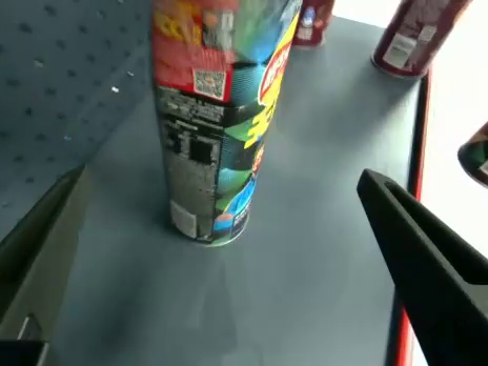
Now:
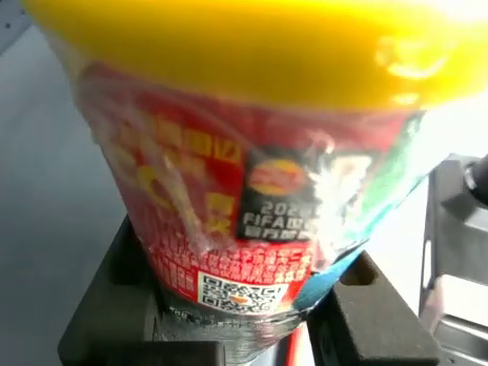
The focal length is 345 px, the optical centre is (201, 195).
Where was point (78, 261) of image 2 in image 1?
[221, 260]
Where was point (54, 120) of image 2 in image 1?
hidden
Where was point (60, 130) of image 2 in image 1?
hidden
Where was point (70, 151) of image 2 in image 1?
hidden
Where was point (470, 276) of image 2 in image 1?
out of view
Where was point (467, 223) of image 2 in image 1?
out of view
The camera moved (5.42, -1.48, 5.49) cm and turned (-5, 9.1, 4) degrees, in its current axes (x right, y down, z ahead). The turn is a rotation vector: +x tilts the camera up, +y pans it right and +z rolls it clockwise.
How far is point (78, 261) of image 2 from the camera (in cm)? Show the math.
In image 1: (221, 260)
Lens distortion: small
With the camera's turn undone = (221, 260) rotated by (5, -9.1, -4) degrees = (170, 230)
Disparity in x = 170 - 78 = 92 px
Pixels from centre = 170 - 201 = -31 px
Depth = (focal length * move right - pixels from centre * move ahead) / disparity = (345 * 5.42 - (-31) * 5.49) / 92 = (1869.9 - (-170.19)) / 92 = 2040.09 / 92 = 22.2 cm
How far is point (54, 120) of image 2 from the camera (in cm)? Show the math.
In image 1: hidden, so can't triangulate
Depth by eye: about 28.1 cm
